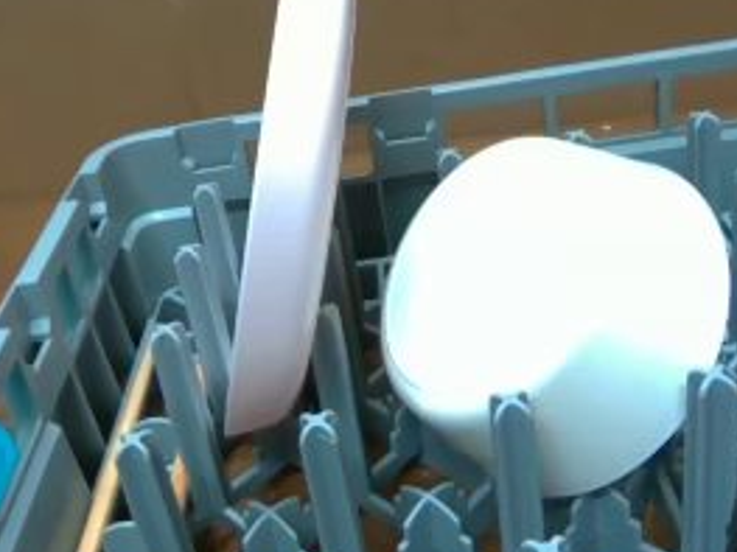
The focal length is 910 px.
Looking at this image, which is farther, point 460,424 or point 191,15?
point 191,15

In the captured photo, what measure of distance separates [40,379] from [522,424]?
17.2 cm

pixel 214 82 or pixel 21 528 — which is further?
pixel 214 82

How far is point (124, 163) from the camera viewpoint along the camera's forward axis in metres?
0.431

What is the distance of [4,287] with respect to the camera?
0.540 meters

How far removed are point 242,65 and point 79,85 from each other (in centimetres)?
11.5

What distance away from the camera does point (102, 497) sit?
33.8cm

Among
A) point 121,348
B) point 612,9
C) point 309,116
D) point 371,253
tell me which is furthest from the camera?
point 612,9

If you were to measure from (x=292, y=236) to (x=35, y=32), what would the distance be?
1.396ft

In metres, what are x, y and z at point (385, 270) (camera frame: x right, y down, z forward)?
(0.007, -0.004, 0.462)

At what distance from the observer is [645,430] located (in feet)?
0.884

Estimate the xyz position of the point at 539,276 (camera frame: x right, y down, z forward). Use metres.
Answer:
(0.050, -0.001, 0.278)

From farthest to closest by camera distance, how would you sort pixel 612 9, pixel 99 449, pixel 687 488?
pixel 612 9 > pixel 99 449 > pixel 687 488

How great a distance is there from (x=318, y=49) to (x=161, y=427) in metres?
0.173

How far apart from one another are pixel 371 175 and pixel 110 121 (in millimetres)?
263

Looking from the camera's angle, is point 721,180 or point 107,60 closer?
point 721,180

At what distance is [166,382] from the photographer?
12.00 inches

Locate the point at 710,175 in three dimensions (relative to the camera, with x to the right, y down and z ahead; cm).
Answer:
(14.7, -4.5, 40.5)

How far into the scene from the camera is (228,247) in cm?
40.9

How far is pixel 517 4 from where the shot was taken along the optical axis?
22.79 inches

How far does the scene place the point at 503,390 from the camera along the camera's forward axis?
0.268 meters

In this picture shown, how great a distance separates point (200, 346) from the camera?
1.203 ft

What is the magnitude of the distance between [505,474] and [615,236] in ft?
0.254
